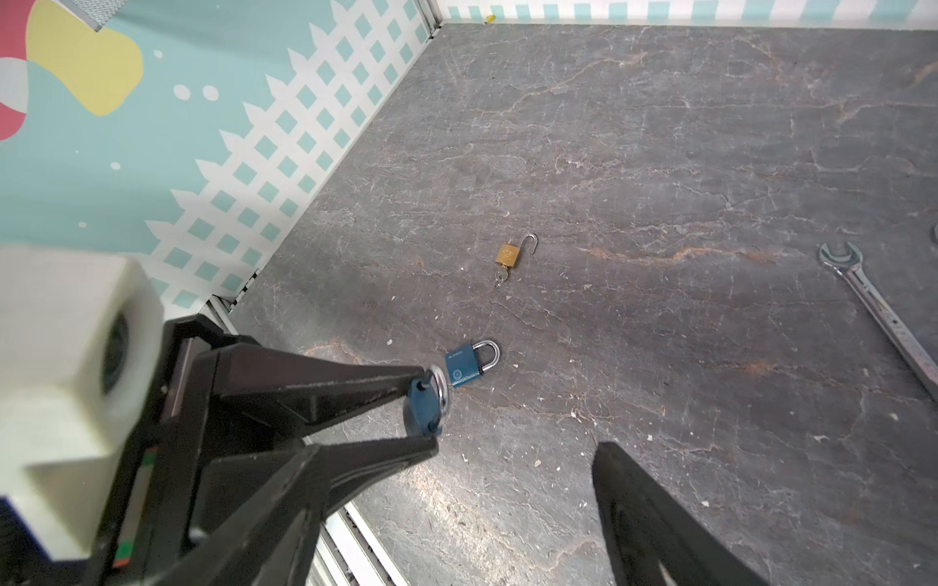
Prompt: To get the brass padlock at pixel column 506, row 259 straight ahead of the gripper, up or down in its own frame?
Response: down

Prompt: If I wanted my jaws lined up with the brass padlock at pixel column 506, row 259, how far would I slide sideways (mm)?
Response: right: 59mm

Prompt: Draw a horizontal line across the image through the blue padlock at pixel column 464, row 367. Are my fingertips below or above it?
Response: below

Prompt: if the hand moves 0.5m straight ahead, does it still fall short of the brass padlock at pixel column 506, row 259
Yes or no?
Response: no

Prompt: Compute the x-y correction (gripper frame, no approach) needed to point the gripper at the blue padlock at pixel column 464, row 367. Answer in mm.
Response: right: 7mm, down: 156mm

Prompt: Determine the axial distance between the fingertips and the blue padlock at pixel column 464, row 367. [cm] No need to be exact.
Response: about 22cm

